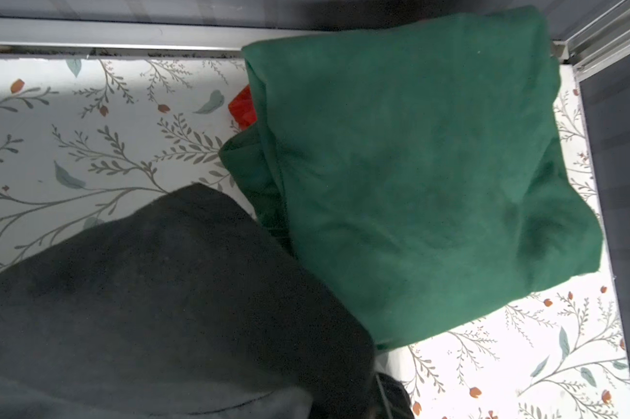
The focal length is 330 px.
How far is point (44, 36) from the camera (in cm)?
27.5
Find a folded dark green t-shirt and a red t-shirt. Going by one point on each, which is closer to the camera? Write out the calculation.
Folded dark green t-shirt: at (417, 171), depth ≈ 21.8 cm
Red t-shirt: at (243, 108), depth ≈ 26.9 cm
Depths: 21.8 < 26.9
Closer to the camera: folded dark green t-shirt
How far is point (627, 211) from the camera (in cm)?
37.7
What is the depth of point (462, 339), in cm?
30.0
